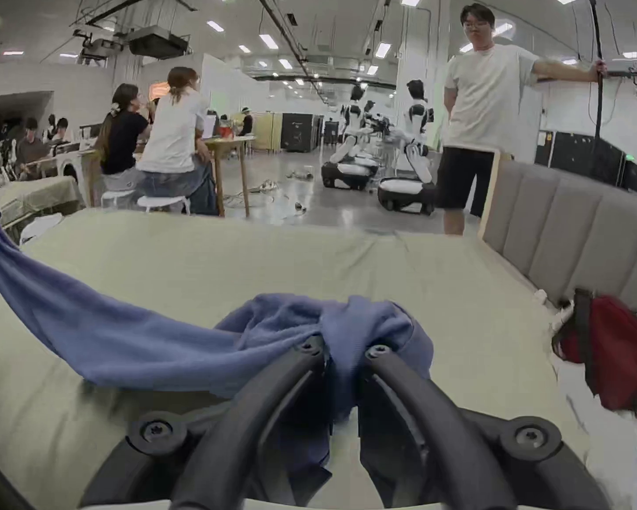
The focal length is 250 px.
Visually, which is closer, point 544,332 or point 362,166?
point 544,332

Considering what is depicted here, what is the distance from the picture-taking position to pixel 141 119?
1261 mm

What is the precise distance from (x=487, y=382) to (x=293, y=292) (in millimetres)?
428

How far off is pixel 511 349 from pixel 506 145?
43.59 inches

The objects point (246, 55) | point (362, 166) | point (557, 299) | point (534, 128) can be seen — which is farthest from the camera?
point (246, 55)

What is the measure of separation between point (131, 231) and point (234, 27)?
24.950ft

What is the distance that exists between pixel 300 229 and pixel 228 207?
6.066 ft

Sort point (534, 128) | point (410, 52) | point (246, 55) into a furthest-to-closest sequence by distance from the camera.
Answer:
point (246, 55) → point (410, 52) → point (534, 128)

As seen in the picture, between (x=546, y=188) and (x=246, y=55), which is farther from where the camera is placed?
(x=246, y=55)

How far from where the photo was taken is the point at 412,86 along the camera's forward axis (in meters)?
2.15

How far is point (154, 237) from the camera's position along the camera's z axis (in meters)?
0.75

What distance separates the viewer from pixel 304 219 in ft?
7.54

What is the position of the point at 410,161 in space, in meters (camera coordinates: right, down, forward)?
(1.024, -1.043, 2.529)

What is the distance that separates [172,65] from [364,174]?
6.30 meters

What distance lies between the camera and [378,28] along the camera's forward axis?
14.894 ft

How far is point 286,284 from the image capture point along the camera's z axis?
1.928 ft

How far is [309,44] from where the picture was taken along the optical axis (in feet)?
20.14

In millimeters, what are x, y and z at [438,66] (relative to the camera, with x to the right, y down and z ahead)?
(2531, -4074, 3917)

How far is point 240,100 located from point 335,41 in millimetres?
3585

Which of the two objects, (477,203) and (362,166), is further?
(362,166)

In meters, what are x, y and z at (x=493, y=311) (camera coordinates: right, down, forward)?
(0.399, 0.144, 0.478)

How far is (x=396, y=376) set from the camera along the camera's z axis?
7.6 centimetres

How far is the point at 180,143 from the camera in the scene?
1.19 m
